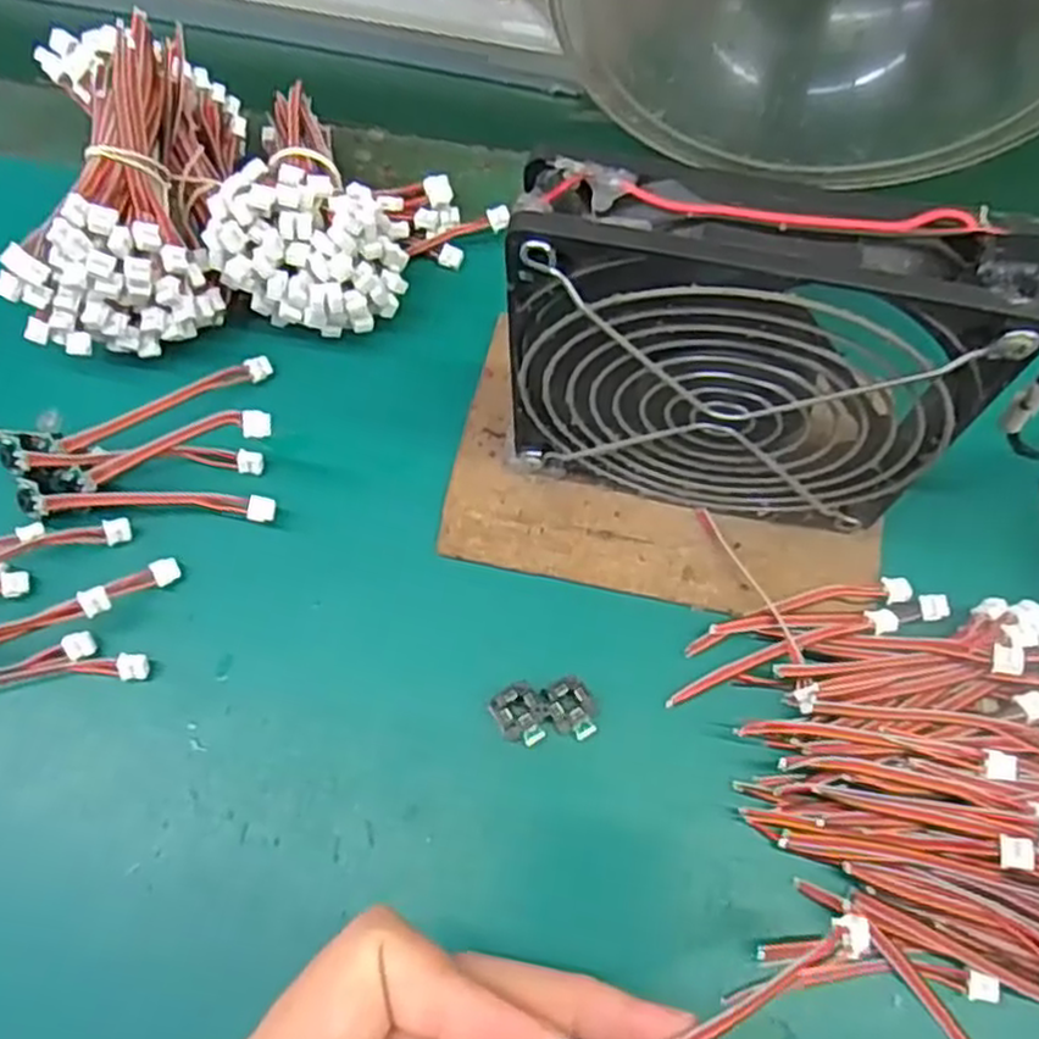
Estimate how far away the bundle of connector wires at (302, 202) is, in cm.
31.7
